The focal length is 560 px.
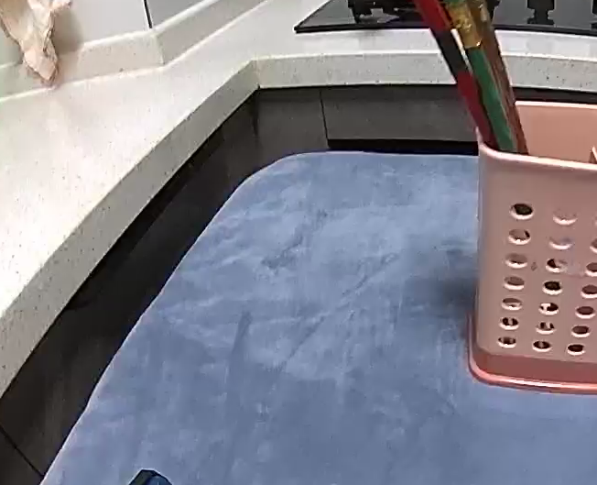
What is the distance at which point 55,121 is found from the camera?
0.647 m

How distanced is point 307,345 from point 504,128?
0.622ft

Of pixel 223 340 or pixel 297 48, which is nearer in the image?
pixel 223 340

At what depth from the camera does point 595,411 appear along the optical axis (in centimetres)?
26.8

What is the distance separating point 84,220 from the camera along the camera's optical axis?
1.380 feet

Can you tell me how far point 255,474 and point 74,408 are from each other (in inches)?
8.55

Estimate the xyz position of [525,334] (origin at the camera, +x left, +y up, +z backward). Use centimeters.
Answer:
(-11.8, -4.7, -27.4)

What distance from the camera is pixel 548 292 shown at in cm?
25.2

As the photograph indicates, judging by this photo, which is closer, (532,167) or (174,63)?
(532,167)

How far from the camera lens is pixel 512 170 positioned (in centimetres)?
22.1

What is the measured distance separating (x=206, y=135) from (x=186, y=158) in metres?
0.047

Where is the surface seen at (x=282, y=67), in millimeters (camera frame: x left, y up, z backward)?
(25, 216, -676)

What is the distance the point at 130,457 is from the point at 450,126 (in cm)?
53.1

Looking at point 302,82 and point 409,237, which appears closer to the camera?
point 409,237

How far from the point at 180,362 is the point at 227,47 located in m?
0.531

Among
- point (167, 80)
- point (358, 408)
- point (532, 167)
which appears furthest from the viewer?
point (167, 80)

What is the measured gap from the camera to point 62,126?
62.4 centimetres

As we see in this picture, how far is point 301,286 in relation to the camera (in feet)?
1.298

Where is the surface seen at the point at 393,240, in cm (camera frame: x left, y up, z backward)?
(-7.1, 0.2, -42.1)

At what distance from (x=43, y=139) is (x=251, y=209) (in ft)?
0.967

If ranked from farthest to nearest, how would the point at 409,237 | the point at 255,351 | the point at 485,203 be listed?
the point at 409,237
the point at 255,351
the point at 485,203

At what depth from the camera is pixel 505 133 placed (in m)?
0.217

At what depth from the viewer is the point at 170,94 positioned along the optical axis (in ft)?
2.049
